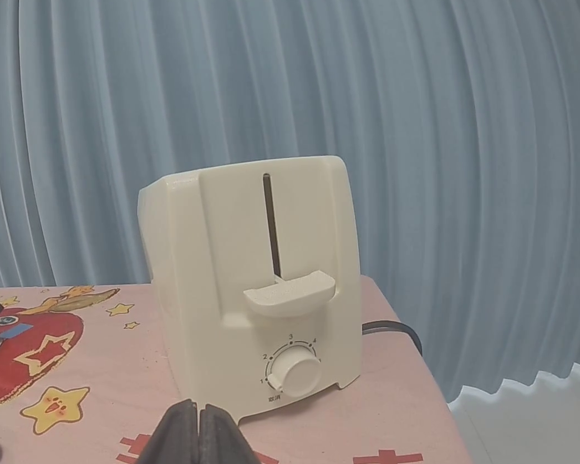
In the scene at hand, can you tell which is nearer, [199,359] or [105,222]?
[199,359]

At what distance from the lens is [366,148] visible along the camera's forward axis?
87.9 cm

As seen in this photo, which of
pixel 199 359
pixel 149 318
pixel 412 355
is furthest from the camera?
pixel 149 318

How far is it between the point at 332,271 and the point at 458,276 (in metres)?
0.982

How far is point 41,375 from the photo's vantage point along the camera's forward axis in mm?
190

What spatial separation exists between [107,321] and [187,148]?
0.692 metres

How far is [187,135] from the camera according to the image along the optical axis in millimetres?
864

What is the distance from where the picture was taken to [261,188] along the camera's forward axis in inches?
6.11

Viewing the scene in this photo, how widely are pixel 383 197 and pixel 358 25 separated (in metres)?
0.532

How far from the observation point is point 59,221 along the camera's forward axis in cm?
91.1

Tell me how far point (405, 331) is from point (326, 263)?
149 mm

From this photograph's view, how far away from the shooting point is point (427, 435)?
0.501 feet

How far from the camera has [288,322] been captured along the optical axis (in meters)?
0.161

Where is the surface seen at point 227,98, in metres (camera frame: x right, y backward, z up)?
(-0.173, -0.841, 0.416)

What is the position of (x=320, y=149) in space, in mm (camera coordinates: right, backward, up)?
(98, -895, 249)

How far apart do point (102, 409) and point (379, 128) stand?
3.104 ft

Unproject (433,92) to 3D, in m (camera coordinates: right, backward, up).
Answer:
(0.460, -0.852, 0.426)

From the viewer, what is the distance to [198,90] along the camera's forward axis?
0.841m

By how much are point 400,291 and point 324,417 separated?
890 millimetres

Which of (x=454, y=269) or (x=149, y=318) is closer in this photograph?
(x=149, y=318)

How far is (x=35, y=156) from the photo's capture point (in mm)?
838

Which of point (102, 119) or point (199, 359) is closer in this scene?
point (199, 359)

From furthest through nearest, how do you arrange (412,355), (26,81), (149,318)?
(26,81) > (149,318) > (412,355)
